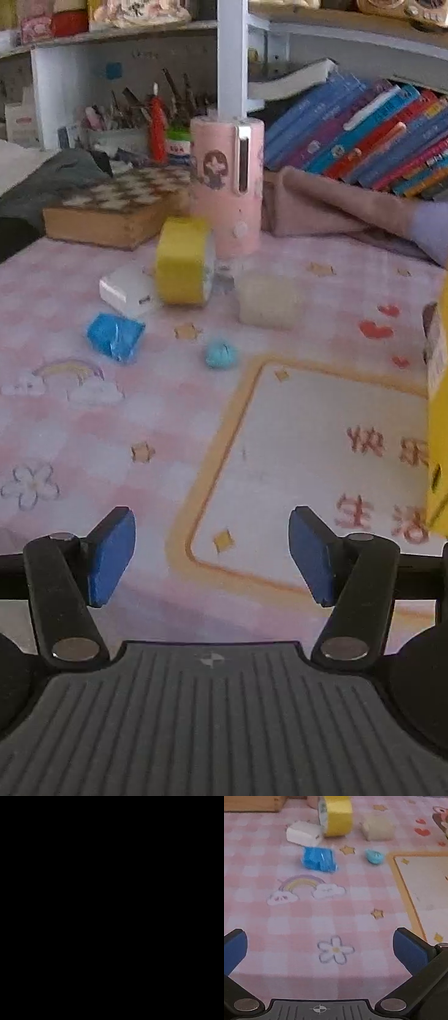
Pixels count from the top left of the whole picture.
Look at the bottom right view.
Find the true width of the white block located at (304, 833). Use centimetres.
Answer:
I'd put it at 6.2 centimeters.
Not the length, the width: how wide is the crumpled blue packet located at (319, 859) (centimetres)?
Answer:
Best guess: 4.9 centimeters.
Tell me the distance between the white block located at (304, 833) and the pale translucent cube located at (378, 828). Use centimetres.
Answer:
Somewhere around 13.1 centimeters.
Estimate how far from the lens the crumpled blue packet located at (319, 859) is. Use centimetres.
Answer:
Depth: 36.9 centimeters.
What distance is the pale translucent cube located at (378, 828) from the camera at (centimetres)?
Answer:
43.3 centimeters or so.
